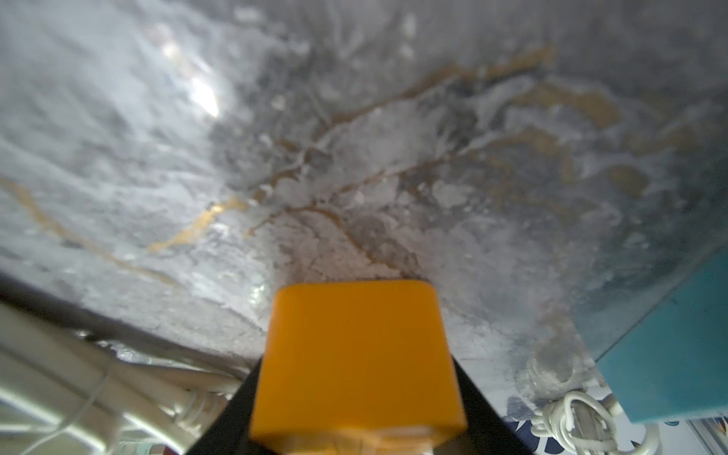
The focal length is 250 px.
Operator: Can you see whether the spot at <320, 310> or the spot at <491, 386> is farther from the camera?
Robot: the spot at <491, 386>
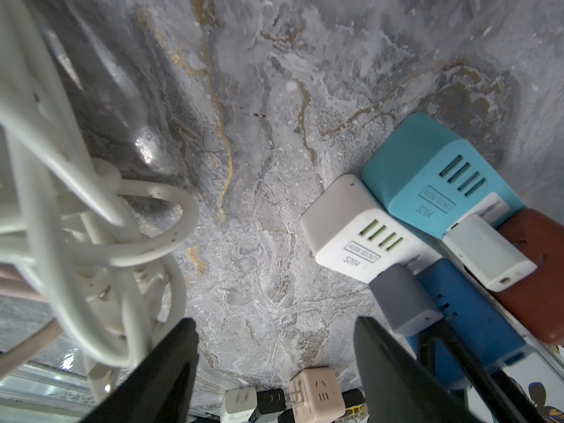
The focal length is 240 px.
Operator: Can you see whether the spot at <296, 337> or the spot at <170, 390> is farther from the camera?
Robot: the spot at <296, 337>
